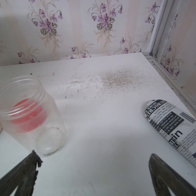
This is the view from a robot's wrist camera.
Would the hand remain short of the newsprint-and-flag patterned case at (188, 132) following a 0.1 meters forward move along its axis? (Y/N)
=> N
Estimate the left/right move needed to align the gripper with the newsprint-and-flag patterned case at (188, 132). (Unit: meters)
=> right by 0.162 meters
